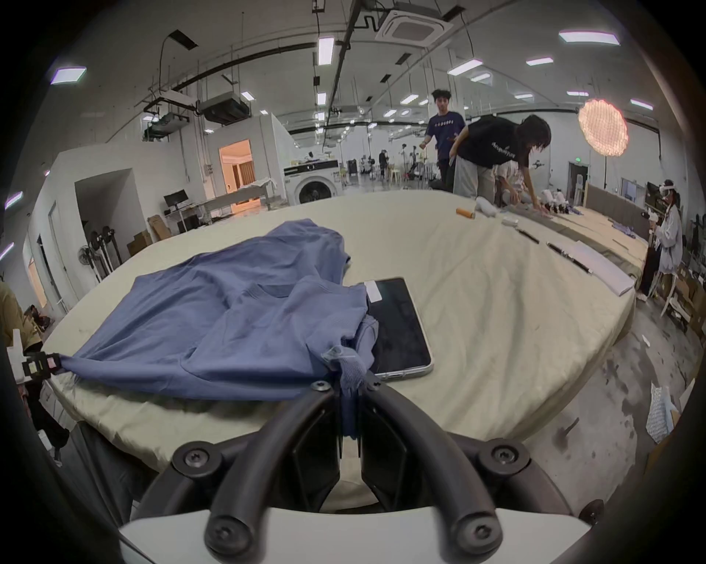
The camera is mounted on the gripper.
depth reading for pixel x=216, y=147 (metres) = 4.96
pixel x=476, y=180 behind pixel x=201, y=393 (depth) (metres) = 1.34
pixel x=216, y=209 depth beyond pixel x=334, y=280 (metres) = 1.62
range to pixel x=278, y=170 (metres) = 5.94
